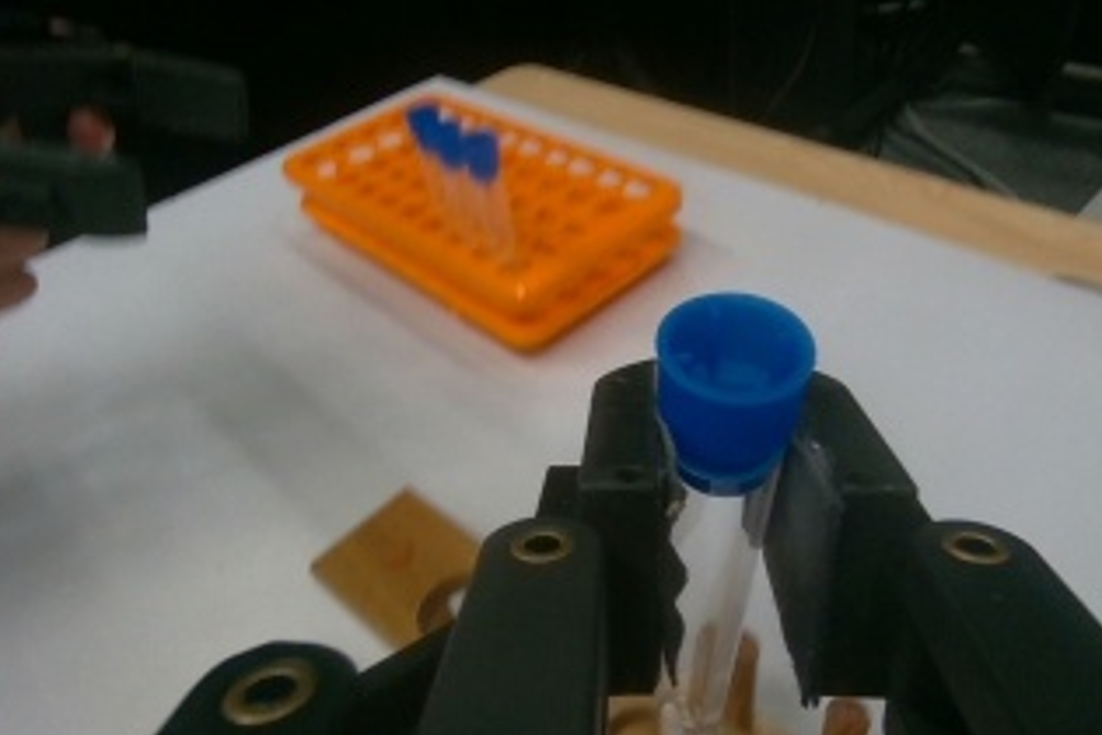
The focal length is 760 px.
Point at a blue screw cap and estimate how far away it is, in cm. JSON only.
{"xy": [736, 344], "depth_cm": 8.0}
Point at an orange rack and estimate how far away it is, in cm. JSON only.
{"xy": [592, 204], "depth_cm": 40.3}
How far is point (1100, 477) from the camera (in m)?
0.30
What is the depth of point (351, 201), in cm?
43.7
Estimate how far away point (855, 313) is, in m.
0.39
